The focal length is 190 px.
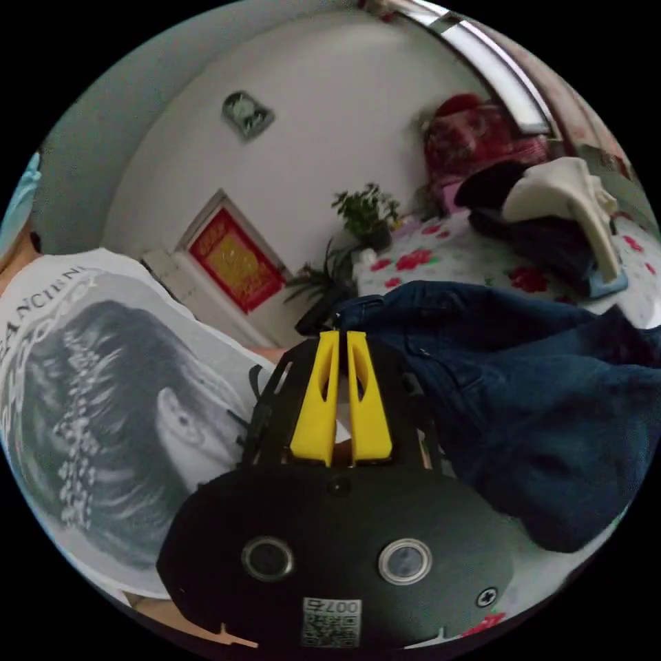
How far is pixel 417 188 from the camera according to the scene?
3.851ft

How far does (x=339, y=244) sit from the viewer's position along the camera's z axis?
4.723ft

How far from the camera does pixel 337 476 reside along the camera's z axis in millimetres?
47

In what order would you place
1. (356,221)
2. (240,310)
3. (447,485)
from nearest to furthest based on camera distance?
1. (447,485)
2. (356,221)
3. (240,310)

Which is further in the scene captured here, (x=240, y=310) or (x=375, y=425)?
(x=240, y=310)

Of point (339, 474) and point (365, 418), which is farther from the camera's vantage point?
point (365, 418)

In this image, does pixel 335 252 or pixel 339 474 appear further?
pixel 335 252

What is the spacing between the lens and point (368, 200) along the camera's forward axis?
0.972 m

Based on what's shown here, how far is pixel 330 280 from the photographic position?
1.448m

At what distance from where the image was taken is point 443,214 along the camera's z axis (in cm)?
101.6

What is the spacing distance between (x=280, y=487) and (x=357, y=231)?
1.172 meters

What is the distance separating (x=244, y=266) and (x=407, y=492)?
2049 mm

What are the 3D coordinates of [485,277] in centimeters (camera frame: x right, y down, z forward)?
(48.5, -19.5, 49.0)

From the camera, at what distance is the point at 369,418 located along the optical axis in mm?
68

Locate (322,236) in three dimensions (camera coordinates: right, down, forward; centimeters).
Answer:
(-8.2, -80.5, 142.2)

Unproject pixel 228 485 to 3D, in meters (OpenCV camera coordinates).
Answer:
(-0.031, 0.043, 0.044)

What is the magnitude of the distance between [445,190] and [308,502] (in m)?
1.398

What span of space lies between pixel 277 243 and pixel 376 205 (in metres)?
0.856

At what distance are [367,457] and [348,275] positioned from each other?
4.352ft

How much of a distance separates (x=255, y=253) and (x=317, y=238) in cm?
63.0

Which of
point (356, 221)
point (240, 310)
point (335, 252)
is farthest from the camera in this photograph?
point (240, 310)

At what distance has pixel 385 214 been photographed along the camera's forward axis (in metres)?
1.015

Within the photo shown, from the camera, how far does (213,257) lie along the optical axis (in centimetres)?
166.1
